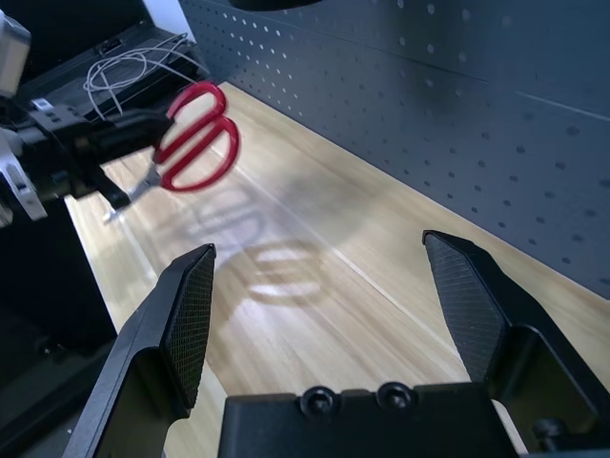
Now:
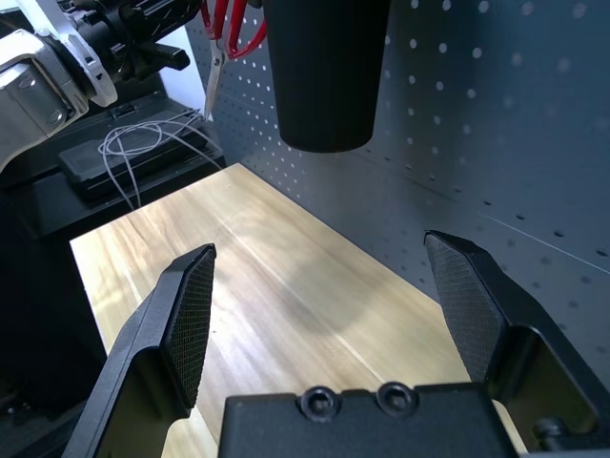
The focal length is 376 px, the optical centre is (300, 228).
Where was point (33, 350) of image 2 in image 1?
[54, 295]
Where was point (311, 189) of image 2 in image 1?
[301, 96]
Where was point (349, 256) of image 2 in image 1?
[346, 166]
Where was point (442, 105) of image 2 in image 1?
out of view
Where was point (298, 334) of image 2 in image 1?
[292, 251]
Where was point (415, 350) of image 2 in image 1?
[419, 259]
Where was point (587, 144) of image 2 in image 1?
out of view
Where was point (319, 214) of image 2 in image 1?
[313, 124]
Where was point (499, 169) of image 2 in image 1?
[512, 17]
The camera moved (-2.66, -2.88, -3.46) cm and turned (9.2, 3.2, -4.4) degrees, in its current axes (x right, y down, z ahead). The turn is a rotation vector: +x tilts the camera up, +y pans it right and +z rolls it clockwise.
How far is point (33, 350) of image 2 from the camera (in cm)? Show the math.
Same point in image 1: (54, 295)
Lens distortion: small
With the camera's turn undone = (54, 295) rotated by (-9.2, -3.2, 4.4) degrees = (5, 342)
Disparity in x = 5 - 33 = -28 px
Pixels from centre = 5 - 300 = -295 px
Depth = (focal length × move right - pixels from centre × move ahead) / disparity = (376 × (-2.66) - (-295) × (-3.46)) / (-28) = (-1000.16 - 1020.7) / (-28) = -2020.86 / (-28) = 72.2 cm
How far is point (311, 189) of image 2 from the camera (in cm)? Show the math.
Same point in image 1: (301, 96)
Lens distortion: small
With the camera's turn undone = (301, 96) rotated by (-9.2, -3.2, 4.4) degrees = (288, 160)
Disparity in y = 160 - 189 = -29 px
Pixels from centre = 160 - 228 = -68 px
Depth = (focal length × move down - pixels from centre × move ahead) / disparity = (376 × (-2.88) - (-68) × (-3.46)) / (-29) = (-1082.88 - 235.28) / (-29) = -1318.16 / (-29) = 45.5 cm
